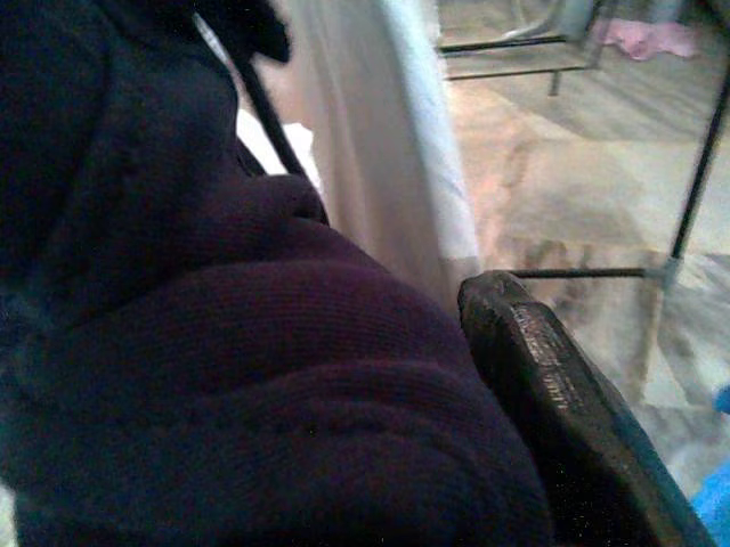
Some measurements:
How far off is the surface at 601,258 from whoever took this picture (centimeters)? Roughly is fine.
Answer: 92
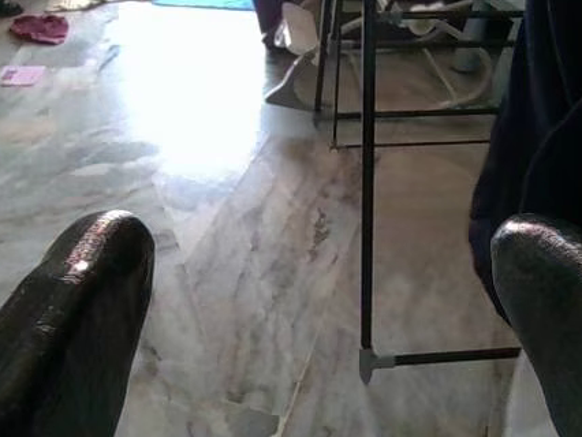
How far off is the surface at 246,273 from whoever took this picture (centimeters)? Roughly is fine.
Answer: 111
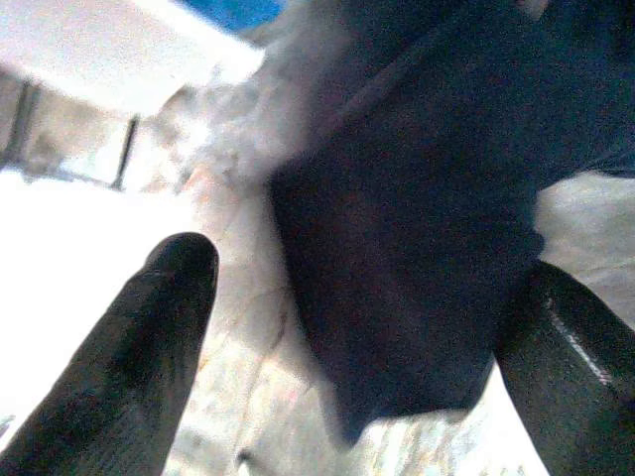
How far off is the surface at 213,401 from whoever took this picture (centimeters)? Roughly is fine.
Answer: 94
